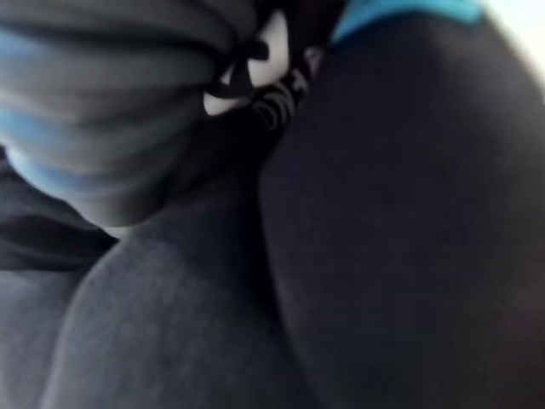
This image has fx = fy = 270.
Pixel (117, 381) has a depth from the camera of 51mm.
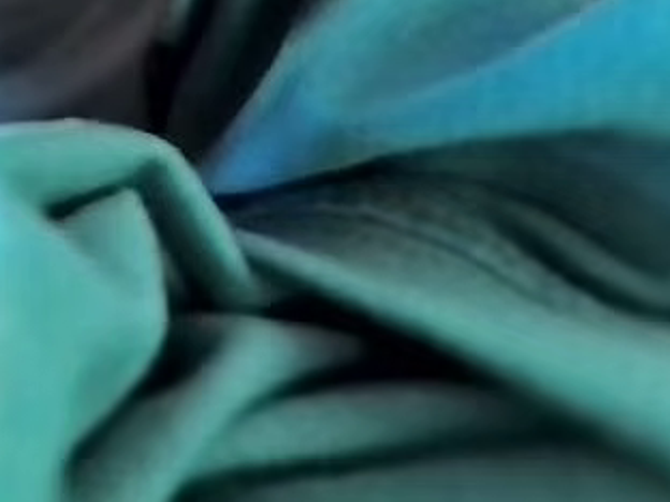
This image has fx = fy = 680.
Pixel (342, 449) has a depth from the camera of 64mm.
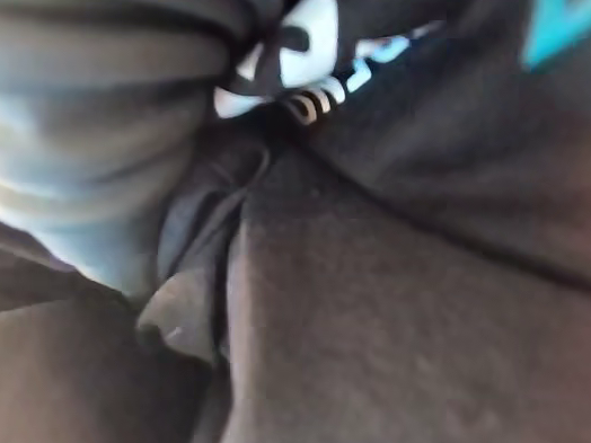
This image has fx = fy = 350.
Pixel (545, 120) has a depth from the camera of 95mm.
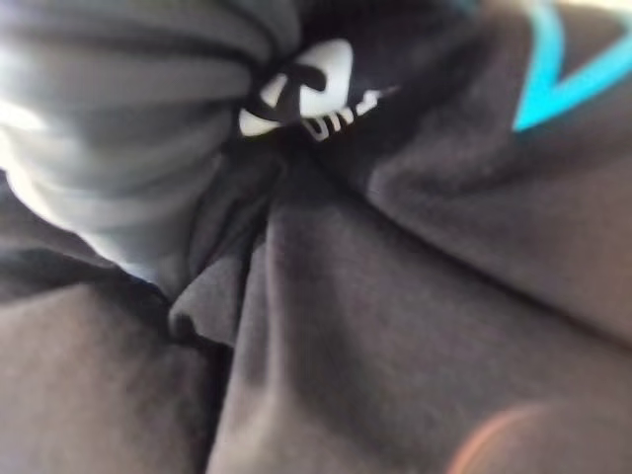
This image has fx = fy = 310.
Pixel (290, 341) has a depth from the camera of 69mm.
